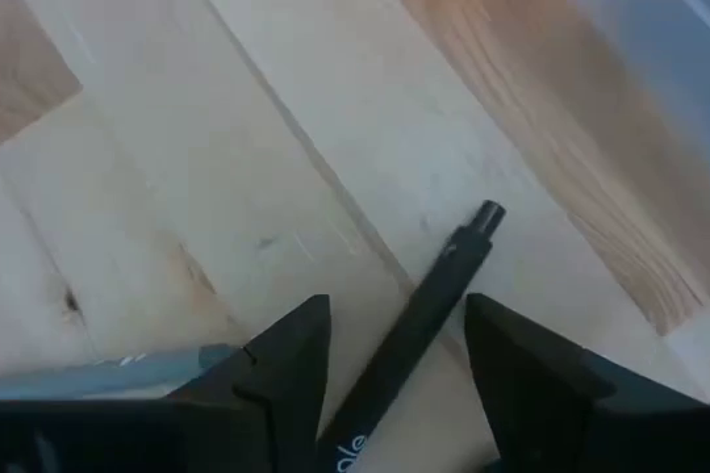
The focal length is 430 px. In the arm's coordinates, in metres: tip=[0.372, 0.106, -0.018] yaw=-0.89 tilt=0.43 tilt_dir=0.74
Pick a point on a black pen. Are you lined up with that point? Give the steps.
Black pen: pixel (425, 313)
Spot straight below the gripper: (399, 312)
Gap right in the picture: about 0.006 m
Gap up in the picture: about 0.001 m
Picture right, in the arm's axes = (cos(yaw), sin(yaw)) = (cos(-0.89), sin(-0.89)) = (0.629, -0.777)
Picture up, in the arm's axes = (-sin(yaw), cos(yaw)) = (0.777, 0.629)
Move = gap right * picture right + gap up * picture up = 0.006 * (0.629, -0.777) + 0.001 * (0.777, 0.629) = (0.005, -0.004) m
Goal = tip + move = (0.372, 0.106) + (0.005, -0.004) = (0.377, 0.102) m
Distance to move = sqrt(0.005^2 + (-0.004)^2) = 0.006 m
Lined up (within 0.02 m)? 0.006 < 0.02, so yes
